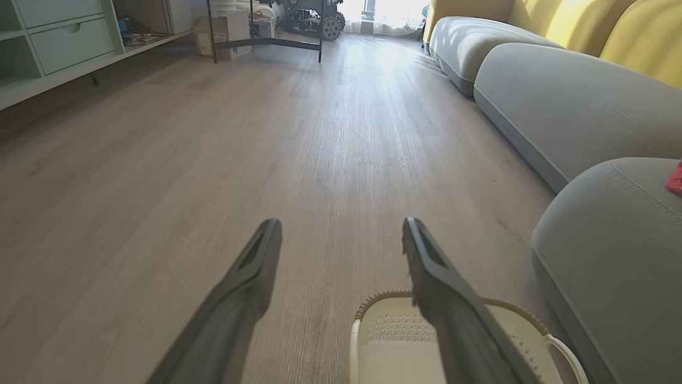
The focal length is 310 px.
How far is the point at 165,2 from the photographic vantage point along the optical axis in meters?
1.703

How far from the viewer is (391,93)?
1809 millimetres

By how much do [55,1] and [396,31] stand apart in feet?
10.635

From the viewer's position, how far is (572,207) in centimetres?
55.6

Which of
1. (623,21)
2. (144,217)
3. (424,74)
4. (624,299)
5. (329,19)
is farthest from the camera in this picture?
(329,19)

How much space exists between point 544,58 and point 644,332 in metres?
1.167

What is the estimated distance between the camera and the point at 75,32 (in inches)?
46.38

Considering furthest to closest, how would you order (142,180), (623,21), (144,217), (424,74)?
(424,74) > (623,21) > (142,180) > (144,217)

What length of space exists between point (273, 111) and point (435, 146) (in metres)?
0.770

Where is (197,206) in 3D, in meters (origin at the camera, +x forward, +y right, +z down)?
(0.862, -0.402, 0.041)

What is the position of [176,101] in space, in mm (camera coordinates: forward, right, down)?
(1468, -790, -438)

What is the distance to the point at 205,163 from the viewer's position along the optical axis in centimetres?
104.2

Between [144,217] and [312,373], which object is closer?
[312,373]

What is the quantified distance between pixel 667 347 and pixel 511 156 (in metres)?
1.005

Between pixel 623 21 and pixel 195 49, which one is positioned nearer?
pixel 623 21

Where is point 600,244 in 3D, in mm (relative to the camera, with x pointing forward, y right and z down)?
(485, 434, 89)

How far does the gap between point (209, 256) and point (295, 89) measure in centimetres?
126.8

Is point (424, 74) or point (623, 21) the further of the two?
point (424, 74)

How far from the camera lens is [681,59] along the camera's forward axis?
1063 mm

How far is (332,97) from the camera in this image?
167.3 cm

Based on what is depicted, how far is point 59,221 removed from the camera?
0.781 meters

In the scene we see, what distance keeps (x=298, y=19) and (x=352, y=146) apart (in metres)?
2.561

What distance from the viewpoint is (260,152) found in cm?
112.4
